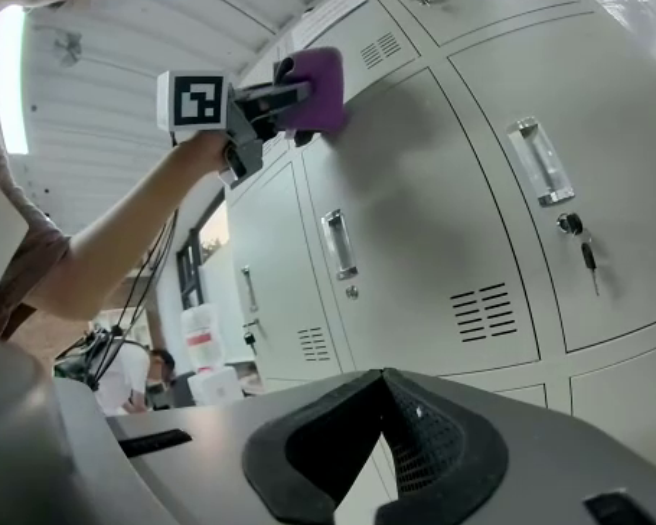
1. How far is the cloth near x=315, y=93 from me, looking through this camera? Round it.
Approximately 27 cm
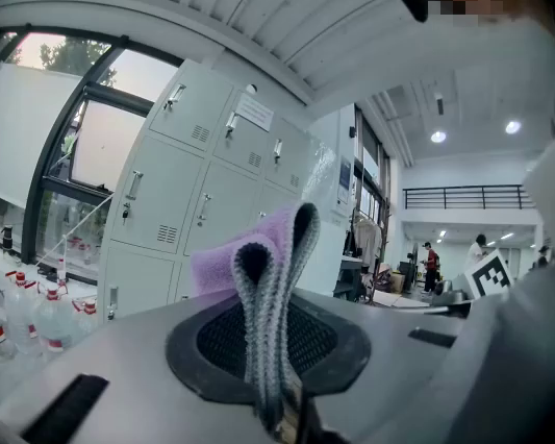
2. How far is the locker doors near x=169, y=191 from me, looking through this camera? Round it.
Approximately 51 cm
